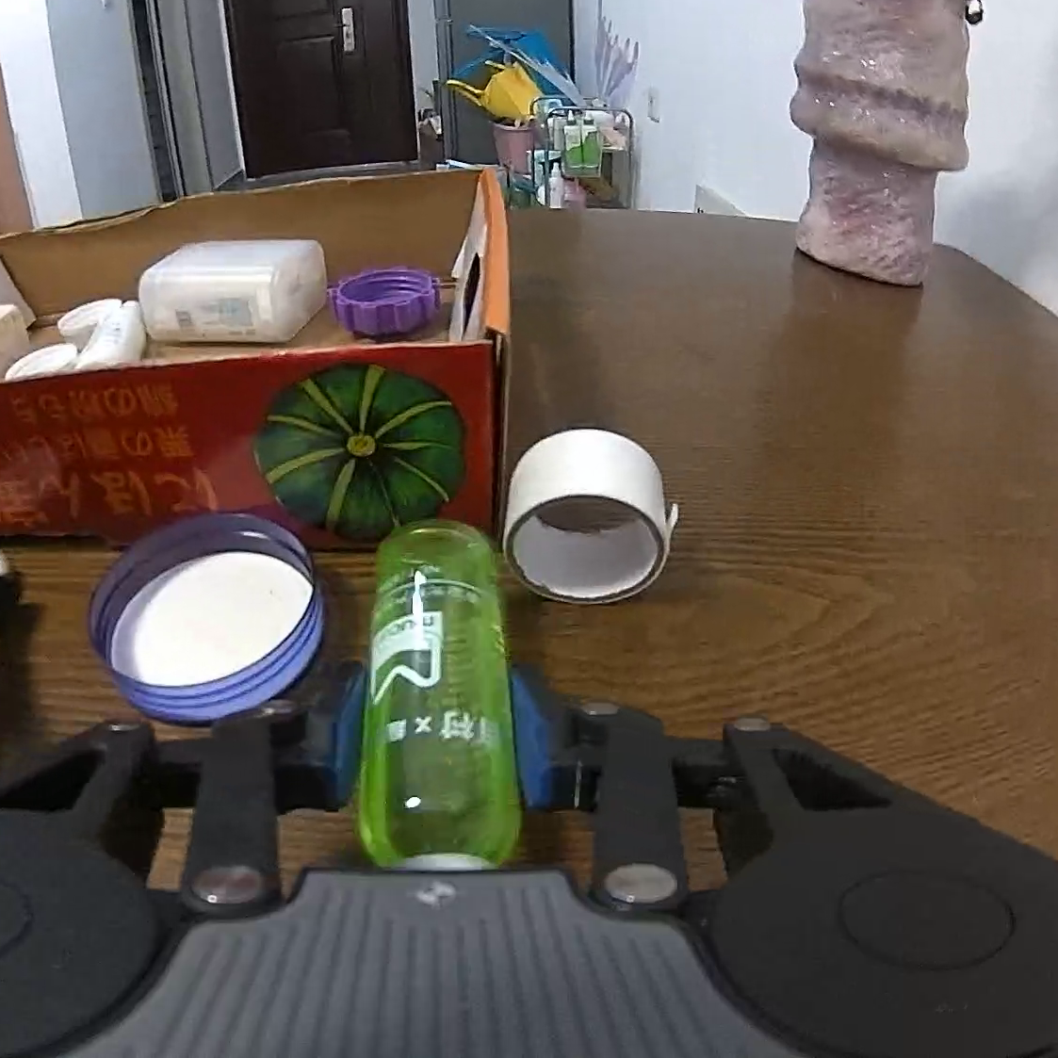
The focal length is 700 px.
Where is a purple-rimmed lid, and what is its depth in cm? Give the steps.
Position in the image: (376, 302)
Edges: (332, 307), (439, 296)
Apparent size = √((439 − 332)² + (307 − 296)²) = 108 px
Actual size ≈ 5.1 cm
Depth = focal length × actual size ÷ apparent size = 700 × 5.1 ÷ 108 = 33.1 cm
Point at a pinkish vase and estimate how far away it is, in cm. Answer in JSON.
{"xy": [884, 90], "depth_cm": 30.8}
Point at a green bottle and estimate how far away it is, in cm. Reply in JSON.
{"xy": [438, 796], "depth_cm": 10.8}
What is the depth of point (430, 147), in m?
3.54
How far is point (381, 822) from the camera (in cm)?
10.8
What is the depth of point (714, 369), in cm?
29.2
